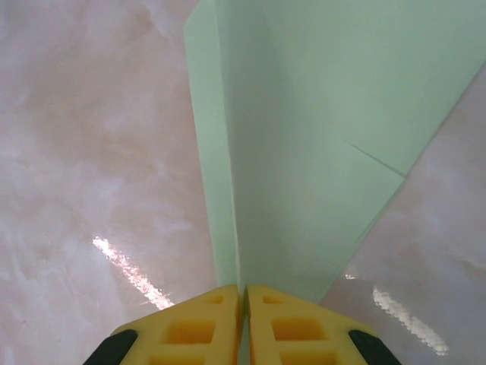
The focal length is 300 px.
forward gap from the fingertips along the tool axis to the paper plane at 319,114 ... 3.1 centimetres
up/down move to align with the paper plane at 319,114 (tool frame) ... 5.0 centimetres up
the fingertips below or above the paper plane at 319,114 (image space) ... below
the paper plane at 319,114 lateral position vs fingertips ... 2.5 centimetres right
